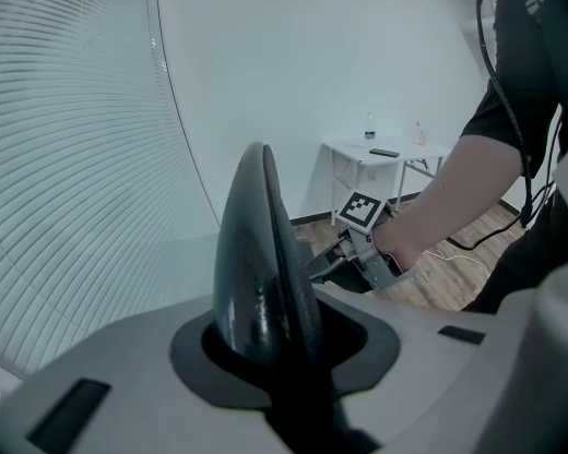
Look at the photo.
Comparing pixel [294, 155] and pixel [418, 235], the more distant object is pixel [294, 155].
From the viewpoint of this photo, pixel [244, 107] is 948 mm away.
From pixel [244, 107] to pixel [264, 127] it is 205 mm.
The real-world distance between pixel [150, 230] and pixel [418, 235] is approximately 730 mm.
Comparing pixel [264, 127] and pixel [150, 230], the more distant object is pixel [264, 127].
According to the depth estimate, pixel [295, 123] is 1072 mm from the camera.
